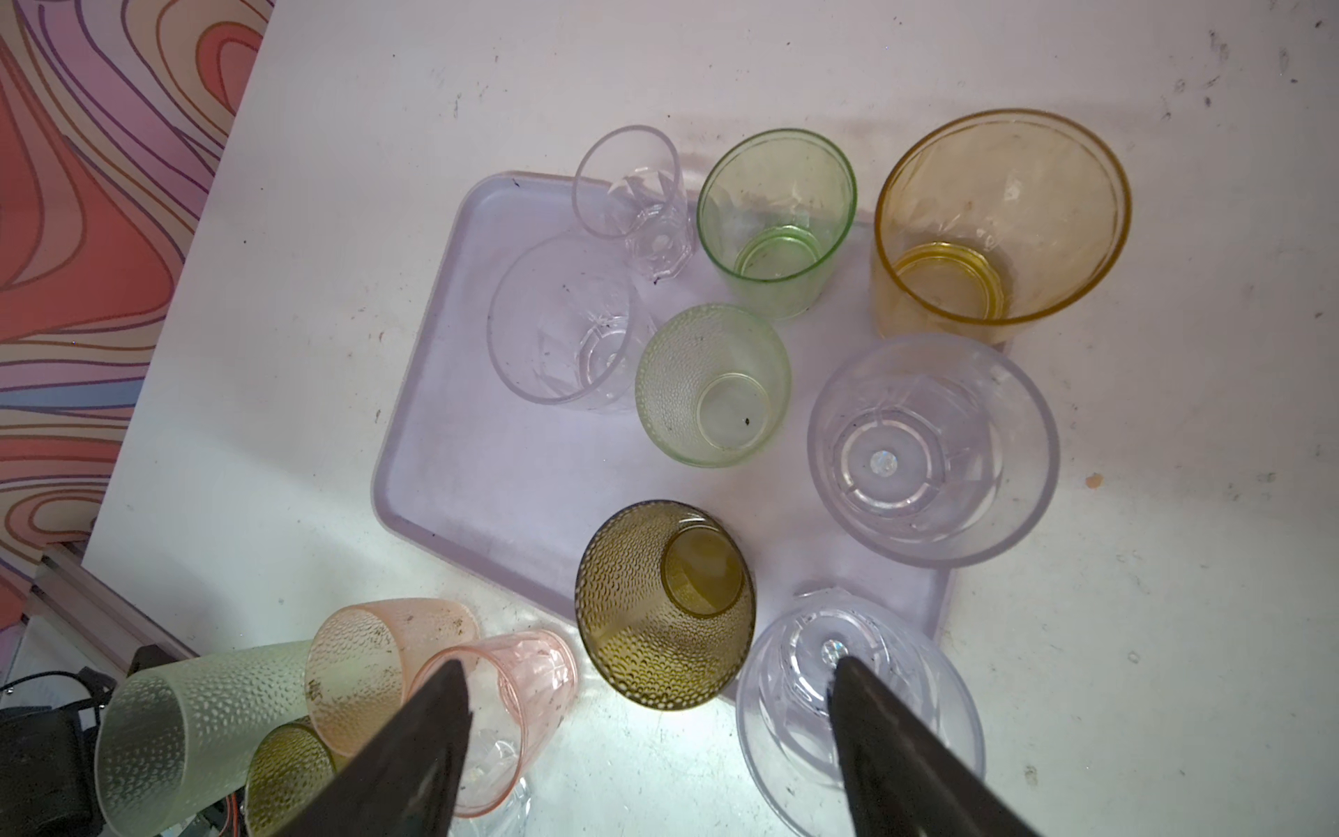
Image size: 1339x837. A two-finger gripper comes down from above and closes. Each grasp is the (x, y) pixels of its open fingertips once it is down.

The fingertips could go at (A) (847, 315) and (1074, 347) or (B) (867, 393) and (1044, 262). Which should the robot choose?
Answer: A

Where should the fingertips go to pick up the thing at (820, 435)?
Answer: [[847, 331], [1038, 376]]

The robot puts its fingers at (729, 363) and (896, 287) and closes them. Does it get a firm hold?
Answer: No

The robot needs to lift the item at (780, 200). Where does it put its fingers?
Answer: [[712, 295], [850, 248]]

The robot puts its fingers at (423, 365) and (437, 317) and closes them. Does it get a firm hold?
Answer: No

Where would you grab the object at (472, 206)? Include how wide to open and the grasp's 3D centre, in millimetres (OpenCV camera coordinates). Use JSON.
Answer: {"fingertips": [[419, 299], [462, 315]], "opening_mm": 47, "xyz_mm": [-164, -83, 379]}

